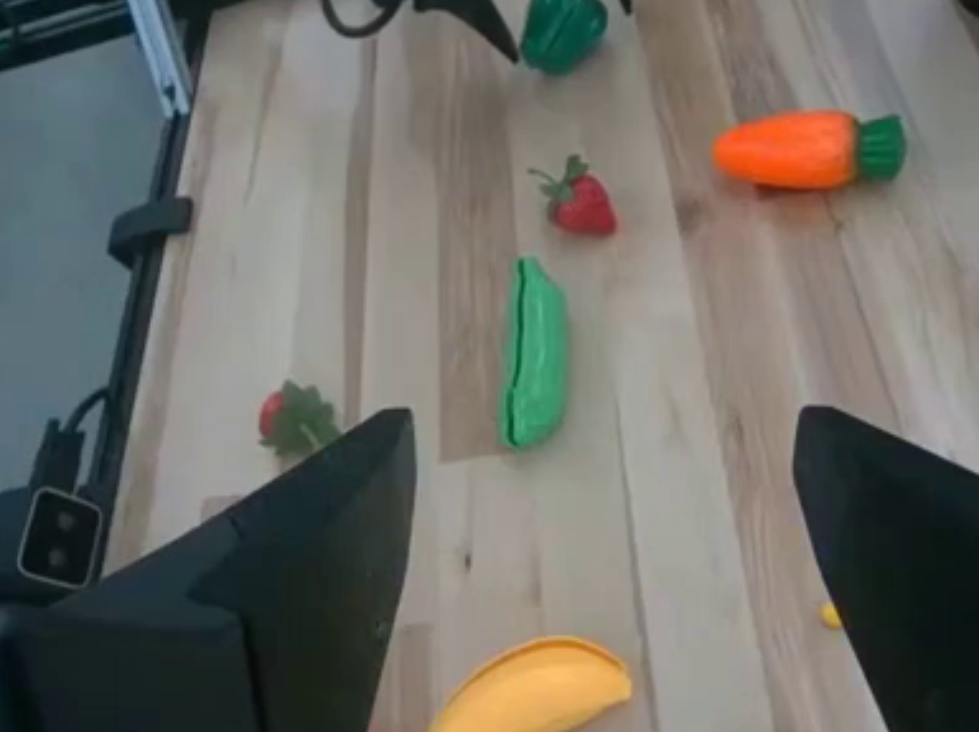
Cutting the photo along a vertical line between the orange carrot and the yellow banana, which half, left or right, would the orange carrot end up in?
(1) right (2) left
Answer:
1
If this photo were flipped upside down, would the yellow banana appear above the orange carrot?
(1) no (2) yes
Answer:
2
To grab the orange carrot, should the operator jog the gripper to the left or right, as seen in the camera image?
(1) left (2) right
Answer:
2
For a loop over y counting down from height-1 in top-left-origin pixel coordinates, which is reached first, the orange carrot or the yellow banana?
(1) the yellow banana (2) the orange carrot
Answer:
1
